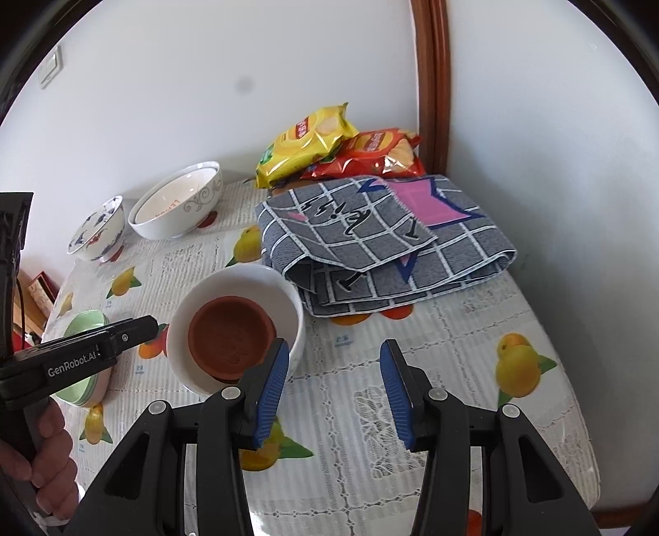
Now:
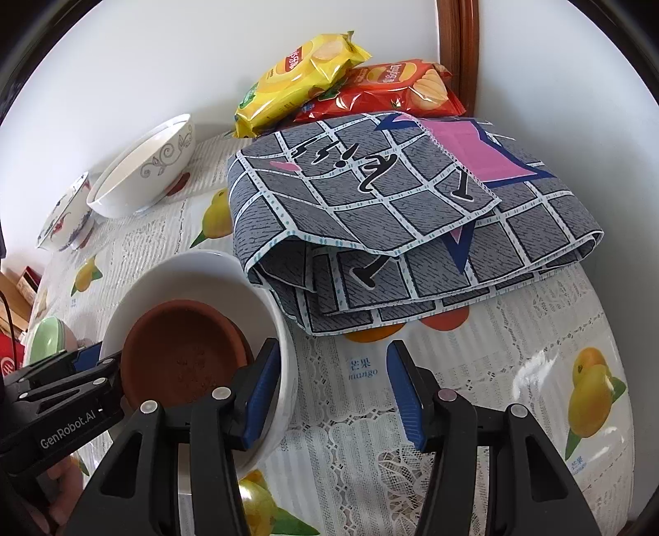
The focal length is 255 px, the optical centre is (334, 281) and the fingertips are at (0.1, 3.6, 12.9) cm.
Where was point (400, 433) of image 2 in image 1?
[367, 380]
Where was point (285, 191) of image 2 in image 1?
[300, 233]
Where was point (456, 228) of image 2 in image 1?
[402, 256]
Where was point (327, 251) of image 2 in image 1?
[323, 270]
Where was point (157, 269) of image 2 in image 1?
[213, 276]
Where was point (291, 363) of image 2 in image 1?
[302, 336]
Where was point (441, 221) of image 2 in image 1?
[393, 252]
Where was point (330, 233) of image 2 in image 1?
[325, 257]
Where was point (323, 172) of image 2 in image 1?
[322, 221]
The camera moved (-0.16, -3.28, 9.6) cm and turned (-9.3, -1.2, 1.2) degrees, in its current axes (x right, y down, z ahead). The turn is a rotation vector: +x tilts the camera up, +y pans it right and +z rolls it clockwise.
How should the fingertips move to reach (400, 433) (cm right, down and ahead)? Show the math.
Match in image 1: (367, 380)
Lens distortion: too large to triangulate
Depth by eye ≈ 11.5 cm
Right of the camera ≈ 3.5 cm
Down from the camera ≈ 8.1 cm
Offset = (right, down, depth) − fingertips = (3.5, 8.1, 11.5) − (0.1, 3.6, 12.9) = (3.4, 4.5, -1.4) cm
Between the fingers? no
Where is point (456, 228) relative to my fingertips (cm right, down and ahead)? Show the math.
Match in image 1: (402, 256)
Lens distortion: too large to triangulate
Depth by eye ≈ 13.3 cm
Right of the camera ≈ 7.1 cm
Down from the camera ≈ -3.1 cm
Offset = (right, down, depth) − fingertips = (7.1, -3.1, 13.3) − (0.1, 3.6, 12.9) = (7.0, -6.7, 0.4) cm
Between the fingers? no
